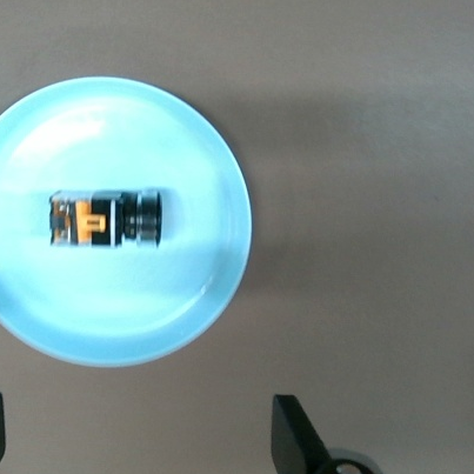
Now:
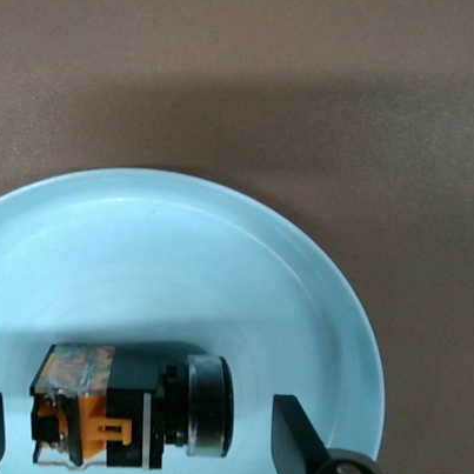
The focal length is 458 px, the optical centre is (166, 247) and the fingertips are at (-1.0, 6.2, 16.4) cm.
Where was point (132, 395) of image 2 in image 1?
[105, 202]
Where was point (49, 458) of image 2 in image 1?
[60, 241]
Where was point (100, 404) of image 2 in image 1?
[87, 207]
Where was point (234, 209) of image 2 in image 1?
[175, 111]
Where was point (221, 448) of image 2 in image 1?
[155, 237]
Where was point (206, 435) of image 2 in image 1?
[146, 229]
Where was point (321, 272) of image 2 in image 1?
[220, 150]
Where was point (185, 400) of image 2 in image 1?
[135, 210]
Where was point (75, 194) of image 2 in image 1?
[73, 95]
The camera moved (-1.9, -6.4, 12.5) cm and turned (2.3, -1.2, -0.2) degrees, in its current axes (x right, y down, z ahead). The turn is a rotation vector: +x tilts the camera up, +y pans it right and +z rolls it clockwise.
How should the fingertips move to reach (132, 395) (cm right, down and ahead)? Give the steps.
Match in image 1: (105, 202)
Lens distortion: small
Without the rotation = (105, 202) rotated by (-2.3, 1.2, 0.2) degrees = (115, 220)
Disparity in y = 220 − 395 = -175 px
Pixels from centre = 220 − 247 = -27 px
Depth = (focal length × move down − pixels from centre × move ahead) / disparity = (458 × (-6.4) − (-27) × 12.5) / (-175) = (-2931.2 − (-337.5)) / (-175) = -2593.7 / (-175) = 14.8 cm
Right of the camera = (x − centre x) × depth / focal length = (132 − 166) × 14.8 / 458 = -1.1 cm
Down from the camera = (y − centre y) × depth / focal length = (395 − 247) × 14.8 / 458 = 4.8 cm
From the fingertips = (right, down, depth) − fingertips = (-1.1, 4.8, 14.8) − (-1.0, 6.2, 16.4) = (-0.1, -1.4, -1.6) cm
Between the fingers? maybe
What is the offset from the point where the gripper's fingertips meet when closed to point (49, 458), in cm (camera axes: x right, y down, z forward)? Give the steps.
Match in image 1: (60, 241)
Lens distortion: small
Without the rotation = (60, 241) rotated by (-2.3, 1.2, 0.2) degrees = (70, 259)
Disparity in y = 259 − 458 = -199 px
Pixels from centre = 259 − 247 = 12 px
Depth = (focal length × move down − pixels from centre × move ahead) / disparity = (458 × (-6.4) − 12 × 12.5) / (-199) = (-2931.2 − 150) / (-199) = -3081.2 / (-199) = 15.5 cm
Right of the camera = (x − centre x) × depth / focal length = (49 − 166) × 15.5 / 458 = -4.0 cm
Down from the camera = (y − centre y) × depth / focal length = (458 − 247) × 15.5 / 458 = 7.1 cm
From the fingertips = (right, down, depth) − fingertips = (-4.0, 7.1, 15.5) − (-1.0, 6.2, 16.4) = (-3.0, 0.9, -0.9) cm
Between the fingers? maybe
